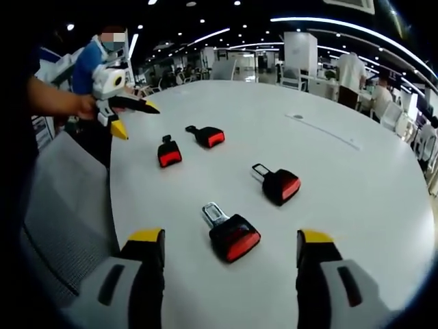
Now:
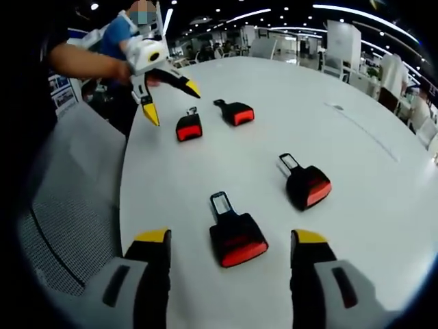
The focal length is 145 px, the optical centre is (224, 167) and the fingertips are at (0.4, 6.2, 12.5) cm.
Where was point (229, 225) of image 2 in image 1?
[224, 226]
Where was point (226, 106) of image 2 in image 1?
[198, 131]
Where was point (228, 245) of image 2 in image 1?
[229, 240]
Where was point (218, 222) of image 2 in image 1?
[214, 226]
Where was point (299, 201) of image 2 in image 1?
[276, 198]
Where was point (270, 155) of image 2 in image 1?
[244, 166]
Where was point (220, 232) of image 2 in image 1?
[218, 231]
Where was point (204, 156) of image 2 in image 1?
[187, 177]
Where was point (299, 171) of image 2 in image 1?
[270, 175]
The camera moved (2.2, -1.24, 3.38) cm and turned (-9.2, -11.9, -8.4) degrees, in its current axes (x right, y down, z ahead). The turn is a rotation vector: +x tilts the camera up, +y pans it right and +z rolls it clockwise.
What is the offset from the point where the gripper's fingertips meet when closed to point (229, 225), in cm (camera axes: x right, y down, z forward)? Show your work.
Same point in image 1: (224, 226)
Lens distortion: small
Corrected for the turn = (224, 226) rotated by (9.2, 11.9, 8.4) degrees = (247, 203)
Disparity in y = 203 - 225 = -22 px
Pixels from centre = 203 - 167 = 36 px
Depth = (focal length * move down - pixels from centre * move ahead) / disparity = (145 * (-1.24) - 36 * 3.38) / (-22) = (-179.8 - 121.68) / (-22) = -301.48 / (-22) = 13.7 cm
Right of the camera: about 0.6 cm
Down from the camera: about 5.8 cm
From the fingertips = (right, down, depth) - fingertips = (0.6, 5.8, 13.7) - (0.4, 6.2, 12.5) = (0.2, -0.4, 1.2) cm
Between the fingers? maybe
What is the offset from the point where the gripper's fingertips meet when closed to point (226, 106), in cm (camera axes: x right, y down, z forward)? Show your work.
Same point in image 1: (198, 131)
Lens distortion: too large to triangulate
Estimated depth: about 30.3 cm
Right of the camera: about 0.6 cm
Down from the camera: about -13.6 cm
From the fingertips = (right, down, depth) - fingertips = (0.6, -13.6, 30.3) - (0.4, 6.2, 12.5) = (0.2, -19.8, 17.8) cm
Between the fingers? no
